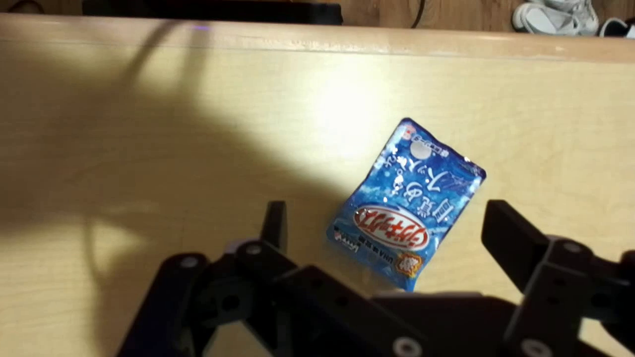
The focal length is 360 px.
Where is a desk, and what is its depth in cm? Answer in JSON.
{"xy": [560, 139], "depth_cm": 31.6}
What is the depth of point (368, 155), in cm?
30.6
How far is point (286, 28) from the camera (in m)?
0.297
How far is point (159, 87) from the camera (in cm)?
29.4
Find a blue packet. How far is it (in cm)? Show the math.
Position in the image: (407, 208)
Opposite edges: (366, 266), (448, 146)
Size in the image = sqrt((448 - 366)^2 + (266 - 146)^2) = 145 px
Actual size: about 12.2 cm
Distance from the camera = focal length * actual size / size in the image = 360 * 12.2 / 145 = 30.3 cm
